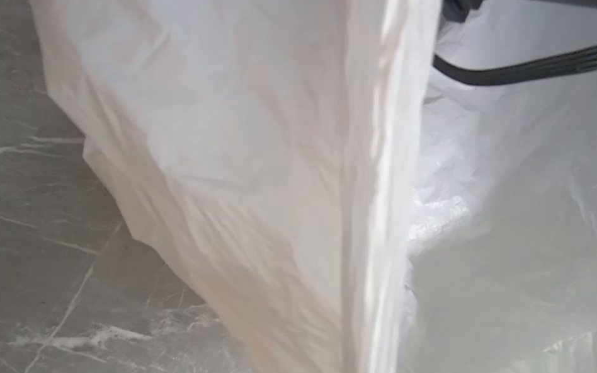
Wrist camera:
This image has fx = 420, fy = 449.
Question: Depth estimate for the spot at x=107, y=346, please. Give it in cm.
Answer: 23.9 centimeters

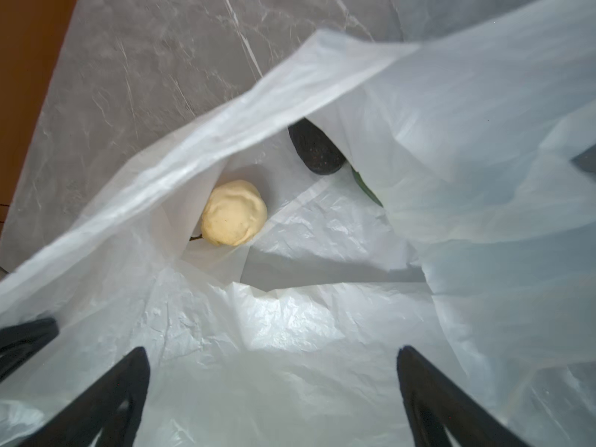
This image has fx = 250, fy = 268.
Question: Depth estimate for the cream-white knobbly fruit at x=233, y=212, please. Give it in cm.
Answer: 28.5 centimeters

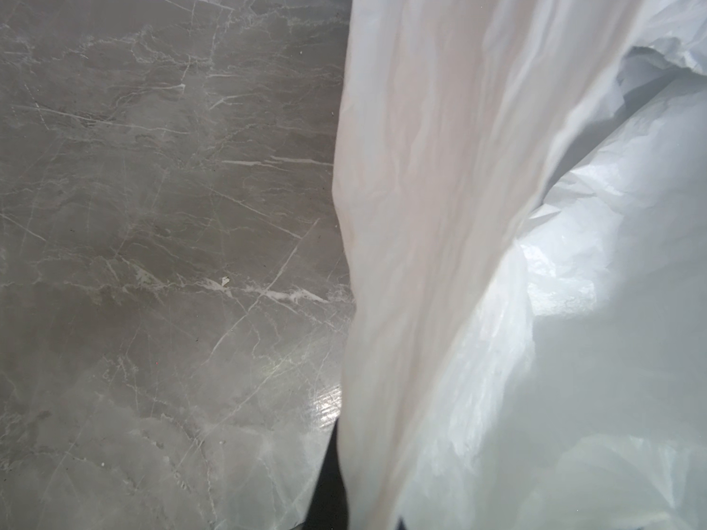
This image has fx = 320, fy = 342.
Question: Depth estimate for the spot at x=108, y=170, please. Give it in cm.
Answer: 26.4 centimeters

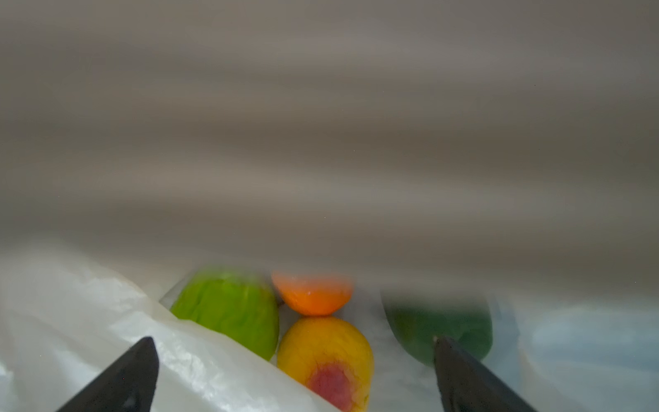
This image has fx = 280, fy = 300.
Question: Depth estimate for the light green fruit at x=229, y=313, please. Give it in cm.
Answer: 20.3 centimeters

